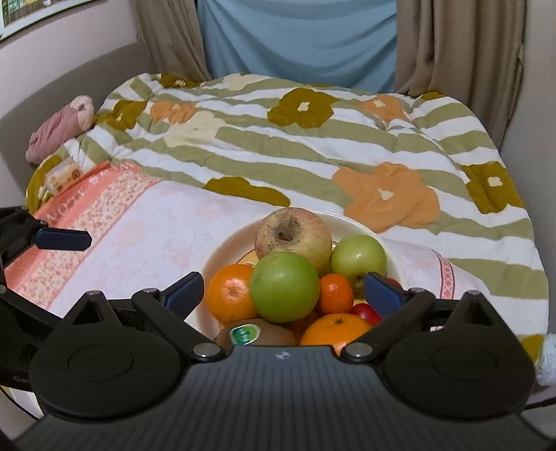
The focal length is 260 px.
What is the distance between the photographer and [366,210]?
22.58 inches

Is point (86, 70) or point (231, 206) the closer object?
point (231, 206)

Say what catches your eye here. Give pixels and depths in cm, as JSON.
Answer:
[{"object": "quilt", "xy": [313, 149], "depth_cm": 74.6}, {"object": "pink cloth", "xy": [167, 239], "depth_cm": 32.0}, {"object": "plate", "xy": [222, 253], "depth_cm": 26.7}]

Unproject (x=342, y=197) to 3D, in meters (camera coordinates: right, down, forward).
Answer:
(0.145, -0.038, 0.603)

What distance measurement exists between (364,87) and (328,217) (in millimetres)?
1266

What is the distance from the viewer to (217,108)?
0.990m

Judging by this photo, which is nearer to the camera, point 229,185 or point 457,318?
point 457,318

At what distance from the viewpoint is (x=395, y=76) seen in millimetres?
1032

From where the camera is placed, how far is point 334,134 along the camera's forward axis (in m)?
0.749

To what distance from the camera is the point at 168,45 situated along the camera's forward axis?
1.260m

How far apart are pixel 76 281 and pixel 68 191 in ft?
0.708

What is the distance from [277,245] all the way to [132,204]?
288 millimetres

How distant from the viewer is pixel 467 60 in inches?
29.02

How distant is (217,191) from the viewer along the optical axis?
67.5 cm

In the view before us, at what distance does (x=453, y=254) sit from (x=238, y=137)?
2.300ft

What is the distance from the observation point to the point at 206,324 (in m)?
0.218

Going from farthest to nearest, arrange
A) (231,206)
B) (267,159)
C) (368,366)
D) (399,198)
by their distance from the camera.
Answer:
1. (267,159)
2. (399,198)
3. (231,206)
4. (368,366)

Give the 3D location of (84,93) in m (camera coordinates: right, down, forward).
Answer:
(-1.034, -0.630, 0.961)
